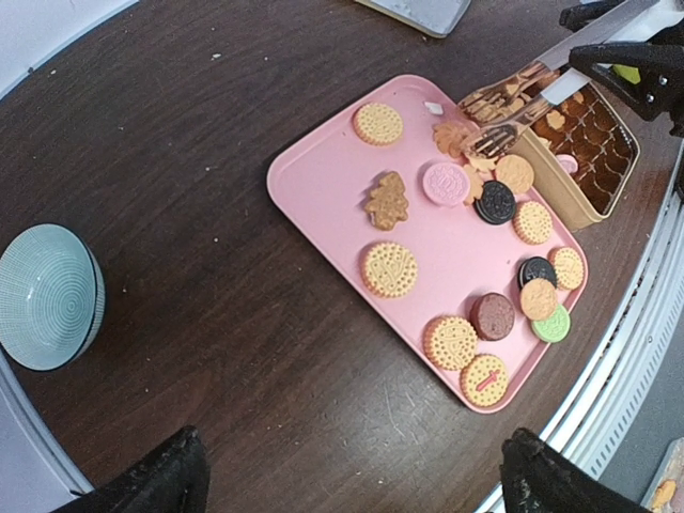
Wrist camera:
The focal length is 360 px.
So how far away from us is the blue bowl at (48, 294) in this picture in cm? Use a full sentence. Relative to the camera, the blue bowl at (48, 294) sits at a depth of 22.5 cm.
Is point (467, 126) located more distant from the camera compared to the cookies at (388, 267)? Yep.
Estimate the distance from the camera to the pink tray at (321, 182). (Unit: cm) Use a full sentence. Measured from the camera, the pink tray at (321, 182) is 31.4 cm away.
How far off is point (423, 279) from whoever took this picture in cm? Use a full sentence. Point (423, 279) sits 31.5 cm from the camera.
Out of point (543, 100) and point (199, 115), which is closer in? Use a full sentence. In this photo, of point (543, 100) and point (199, 115), the one closer to the camera is point (543, 100).
Need depth of point (445, 429) from the camera. (Unit: cm) Use a full sentence. The distance between the lens and point (445, 429) is 29.5 cm.
